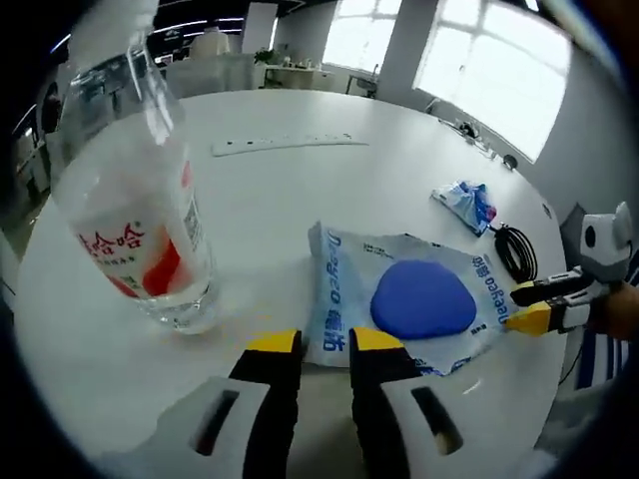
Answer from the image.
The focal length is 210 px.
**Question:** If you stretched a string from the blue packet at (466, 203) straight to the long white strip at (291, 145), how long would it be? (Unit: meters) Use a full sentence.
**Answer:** From the blue packet at (466, 203) to the long white strip at (291, 145) it is 0.29 m.

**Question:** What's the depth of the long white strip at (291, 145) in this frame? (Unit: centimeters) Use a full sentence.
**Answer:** From the viewpoint of this photo, the long white strip at (291, 145) is 32 cm away.

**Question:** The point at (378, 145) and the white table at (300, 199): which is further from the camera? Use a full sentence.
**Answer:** For the point at (378, 145) versus the white table at (300, 199), the deeper object is the point at (378, 145).

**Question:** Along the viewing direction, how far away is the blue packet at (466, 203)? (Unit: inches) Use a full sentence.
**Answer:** The estimated depth of the blue packet at (466, 203) from the camera is 10 in.

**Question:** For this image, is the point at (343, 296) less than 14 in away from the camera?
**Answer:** yes

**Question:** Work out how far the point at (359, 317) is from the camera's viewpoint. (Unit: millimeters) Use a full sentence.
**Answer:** The camera sees the point at (359, 317) at a depth of 137 mm.

